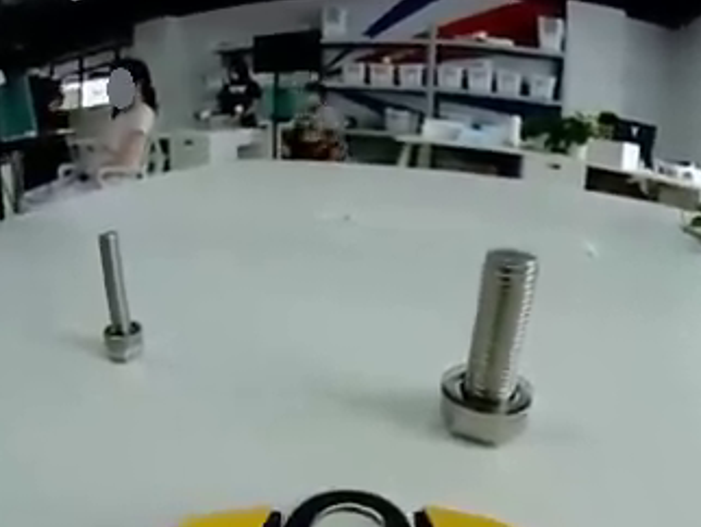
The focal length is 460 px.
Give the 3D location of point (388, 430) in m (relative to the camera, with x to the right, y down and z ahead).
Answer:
(0.014, 0.059, 0.157)

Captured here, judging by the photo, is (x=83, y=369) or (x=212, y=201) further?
(x=212, y=201)

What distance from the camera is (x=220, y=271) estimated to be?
318 millimetres

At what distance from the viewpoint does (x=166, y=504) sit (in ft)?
0.38

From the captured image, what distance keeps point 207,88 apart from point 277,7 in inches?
45.98

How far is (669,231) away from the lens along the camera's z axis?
0.59m

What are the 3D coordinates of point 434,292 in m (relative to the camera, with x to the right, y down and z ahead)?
(0.054, 0.018, 0.292)

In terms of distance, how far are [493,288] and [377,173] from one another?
0.73 metres

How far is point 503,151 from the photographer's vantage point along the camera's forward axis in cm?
262.8

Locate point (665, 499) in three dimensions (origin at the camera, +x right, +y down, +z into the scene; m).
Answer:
(0.109, 0.076, 0.115)

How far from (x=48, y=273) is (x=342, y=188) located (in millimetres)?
461

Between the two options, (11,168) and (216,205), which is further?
(11,168)

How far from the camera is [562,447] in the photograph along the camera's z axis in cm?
14.6

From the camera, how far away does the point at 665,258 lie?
1.408ft

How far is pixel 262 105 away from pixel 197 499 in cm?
423.4

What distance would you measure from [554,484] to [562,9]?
4.87m

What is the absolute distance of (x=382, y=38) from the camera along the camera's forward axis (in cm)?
427.3

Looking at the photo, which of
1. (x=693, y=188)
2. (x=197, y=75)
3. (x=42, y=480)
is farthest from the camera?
(x=197, y=75)

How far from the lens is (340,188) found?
69.2 centimetres

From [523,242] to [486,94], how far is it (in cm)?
422.6

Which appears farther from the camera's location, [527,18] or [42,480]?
[527,18]

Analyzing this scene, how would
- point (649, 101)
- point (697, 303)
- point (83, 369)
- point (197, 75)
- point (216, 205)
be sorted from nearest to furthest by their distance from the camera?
1. point (83, 369)
2. point (697, 303)
3. point (216, 205)
4. point (649, 101)
5. point (197, 75)

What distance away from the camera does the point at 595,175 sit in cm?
252.3
